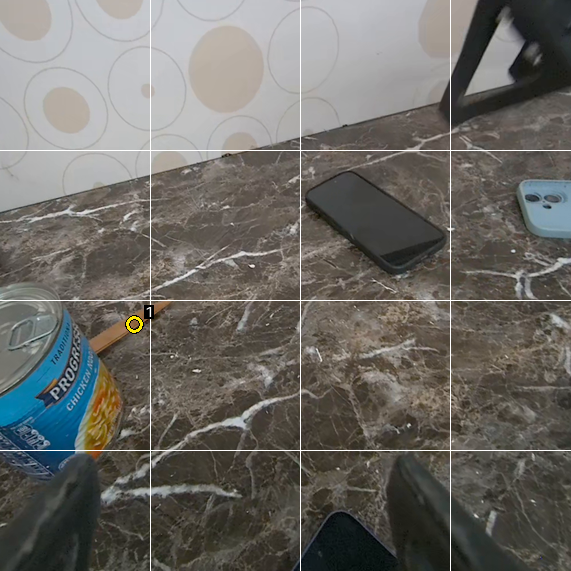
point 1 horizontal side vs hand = left
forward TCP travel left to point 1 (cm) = 24
